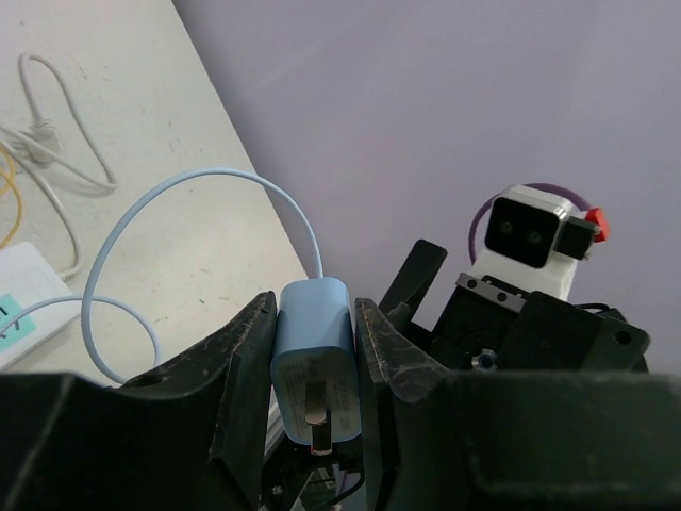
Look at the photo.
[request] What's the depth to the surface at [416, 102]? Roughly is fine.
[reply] about 27 in
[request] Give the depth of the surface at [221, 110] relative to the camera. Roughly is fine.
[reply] about 29 in
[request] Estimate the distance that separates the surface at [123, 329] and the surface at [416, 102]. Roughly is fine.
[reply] about 22 in
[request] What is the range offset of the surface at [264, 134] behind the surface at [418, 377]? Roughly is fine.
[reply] about 28 in
